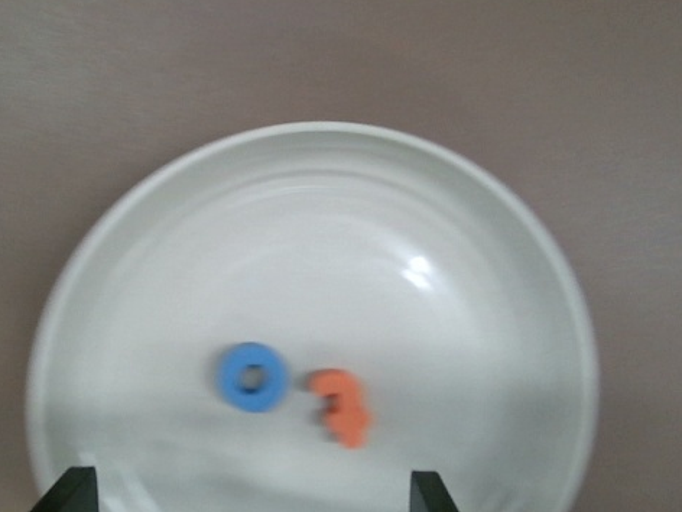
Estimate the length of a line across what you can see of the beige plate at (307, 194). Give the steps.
Actual span ≈ 20.0 cm
Edge pixels: (28, 375), (598, 375)
Span in the image = 598 - 28 = 570 px
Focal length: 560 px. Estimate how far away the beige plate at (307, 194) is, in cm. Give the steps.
Distance from the camera = focal length * actual span / span in the image = 560 * 20.0 / 570 = 19.6 cm
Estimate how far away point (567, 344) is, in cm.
20.5
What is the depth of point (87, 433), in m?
0.20
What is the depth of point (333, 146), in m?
0.19
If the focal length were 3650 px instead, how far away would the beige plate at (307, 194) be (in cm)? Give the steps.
Distance from the camera = focal length * actual span / span in the image = 3650 * 20.0 / 570 = 128.1 cm
